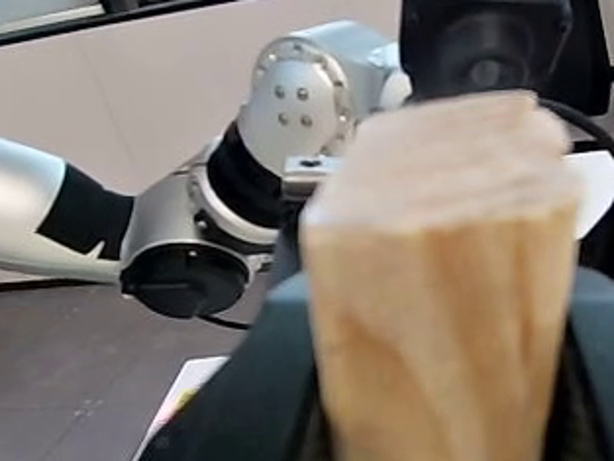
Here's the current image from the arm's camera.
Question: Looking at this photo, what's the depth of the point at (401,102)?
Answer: ~24.8 cm

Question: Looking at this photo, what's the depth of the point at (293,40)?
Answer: ~27.0 cm

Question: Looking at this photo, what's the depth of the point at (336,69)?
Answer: ~26.1 cm

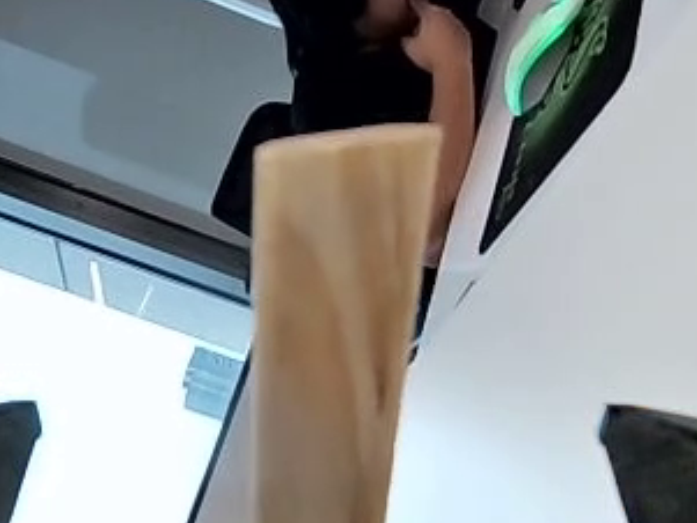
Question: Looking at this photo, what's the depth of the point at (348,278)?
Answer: ~7.6 cm

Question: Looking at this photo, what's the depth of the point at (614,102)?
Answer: ~51.2 cm

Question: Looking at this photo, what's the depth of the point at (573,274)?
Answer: ~44.9 cm

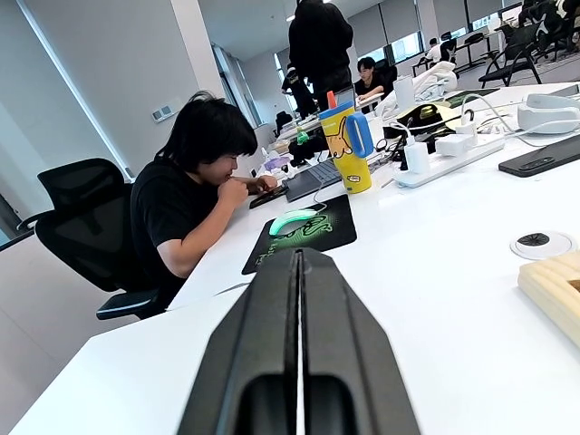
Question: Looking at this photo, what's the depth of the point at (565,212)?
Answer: ~34.0 cm

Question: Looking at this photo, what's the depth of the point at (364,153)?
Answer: ~63.6 cm

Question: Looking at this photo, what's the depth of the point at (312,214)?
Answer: ~65.6 cm

